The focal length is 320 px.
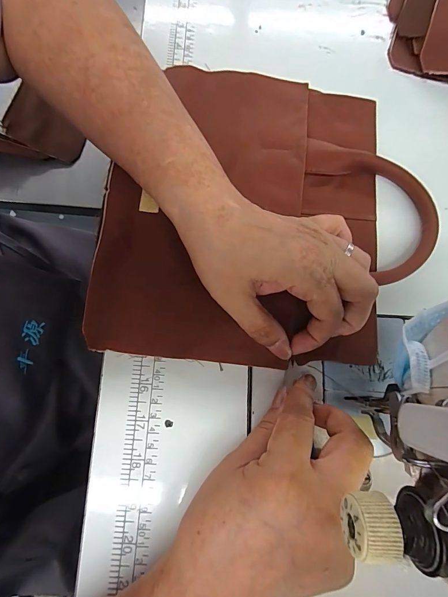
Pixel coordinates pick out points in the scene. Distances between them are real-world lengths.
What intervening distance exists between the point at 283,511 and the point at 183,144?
0.684 feet

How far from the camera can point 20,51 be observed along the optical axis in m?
0.221

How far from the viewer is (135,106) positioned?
0.202 metres

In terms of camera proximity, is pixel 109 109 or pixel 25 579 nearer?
pixel 109 109

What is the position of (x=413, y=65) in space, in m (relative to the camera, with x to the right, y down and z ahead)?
(0.173, -0.212, 0.310)

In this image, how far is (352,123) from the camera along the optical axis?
29.4 cm

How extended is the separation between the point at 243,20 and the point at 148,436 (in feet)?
1.364

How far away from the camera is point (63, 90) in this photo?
0.221m

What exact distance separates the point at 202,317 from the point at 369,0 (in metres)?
0.361

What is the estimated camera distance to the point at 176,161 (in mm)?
198

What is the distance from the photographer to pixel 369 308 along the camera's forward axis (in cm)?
21.4

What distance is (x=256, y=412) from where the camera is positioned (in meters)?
0.225

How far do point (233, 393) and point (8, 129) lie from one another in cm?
60.4

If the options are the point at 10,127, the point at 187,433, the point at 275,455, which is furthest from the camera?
the point at 10,127

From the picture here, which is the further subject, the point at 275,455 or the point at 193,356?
the point at 193,356

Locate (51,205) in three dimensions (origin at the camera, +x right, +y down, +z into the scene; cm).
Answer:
(-29.6, -15.9, 55.1)

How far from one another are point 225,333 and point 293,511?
0.377ft

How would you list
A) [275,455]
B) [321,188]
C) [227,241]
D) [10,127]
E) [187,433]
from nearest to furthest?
[275,455] < [227,241] < [187,433] < [321,188] < [10,127]

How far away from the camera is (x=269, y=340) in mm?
217

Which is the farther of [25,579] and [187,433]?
[25,579]

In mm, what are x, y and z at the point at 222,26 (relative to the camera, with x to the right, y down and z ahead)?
(-1, -291, 360)

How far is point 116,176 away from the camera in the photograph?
0.850 ft

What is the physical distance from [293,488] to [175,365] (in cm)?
11.4
